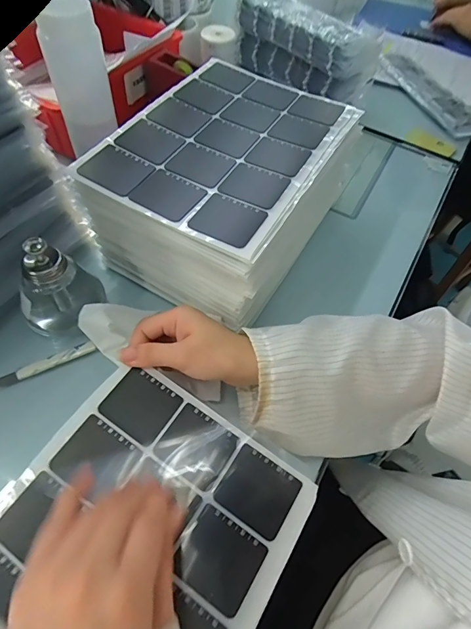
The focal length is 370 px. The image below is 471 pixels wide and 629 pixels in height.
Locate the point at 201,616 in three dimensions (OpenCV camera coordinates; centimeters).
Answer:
(-2.3, 20.2, 24.7)

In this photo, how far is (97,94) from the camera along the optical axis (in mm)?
440

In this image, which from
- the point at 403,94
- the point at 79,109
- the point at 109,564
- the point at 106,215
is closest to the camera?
the point at 109,564

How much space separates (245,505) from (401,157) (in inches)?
23.23

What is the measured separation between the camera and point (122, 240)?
1.264ft

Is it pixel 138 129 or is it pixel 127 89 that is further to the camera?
pixel 127 89

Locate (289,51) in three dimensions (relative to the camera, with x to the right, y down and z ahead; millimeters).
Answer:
(95, -460, 648)

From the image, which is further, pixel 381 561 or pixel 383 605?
pixel 381 561

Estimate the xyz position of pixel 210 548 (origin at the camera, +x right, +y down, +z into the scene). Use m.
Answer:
(-0.018, 0.170, 0.269)

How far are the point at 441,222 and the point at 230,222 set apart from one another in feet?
4.543

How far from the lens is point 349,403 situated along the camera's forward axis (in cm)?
31.7

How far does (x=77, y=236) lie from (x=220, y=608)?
0.401 m

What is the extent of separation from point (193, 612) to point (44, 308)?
30.0cm

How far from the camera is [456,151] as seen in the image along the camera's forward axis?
2.071 ft

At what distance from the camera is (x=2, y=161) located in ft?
1.121

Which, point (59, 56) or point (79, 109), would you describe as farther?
point (79, 109)

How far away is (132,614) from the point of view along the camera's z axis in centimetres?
17.5

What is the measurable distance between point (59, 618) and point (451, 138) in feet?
2.614

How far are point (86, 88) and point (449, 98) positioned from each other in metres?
0.650

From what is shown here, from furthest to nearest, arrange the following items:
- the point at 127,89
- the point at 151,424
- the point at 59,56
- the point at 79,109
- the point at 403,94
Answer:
the point at 403,94
the point at 127,89
the point at 79,109
the point at 59,56
the point at 151,424

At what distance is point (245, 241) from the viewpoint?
30.7 centimetres

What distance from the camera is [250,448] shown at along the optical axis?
30.4cm

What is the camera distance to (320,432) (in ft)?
1.039
